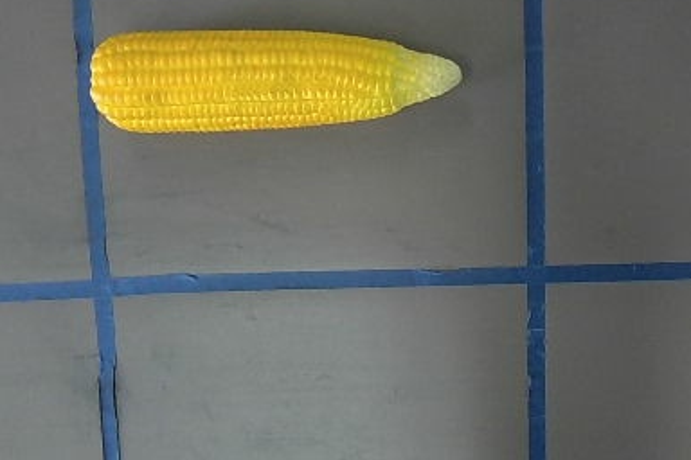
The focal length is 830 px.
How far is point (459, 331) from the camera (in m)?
0.46
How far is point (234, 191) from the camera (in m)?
0.46
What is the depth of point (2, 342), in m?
0.47
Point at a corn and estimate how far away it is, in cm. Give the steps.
Pixel: (157, 81)
Opposite edges: (92, 81), (457, 81)
Apparent span = 457 - 92 = 365 px
Physical span ~ 18.1 cm
Distance = focal length * physical span / apparent span = 830 * 18.1 / 365 = 41.2 cm
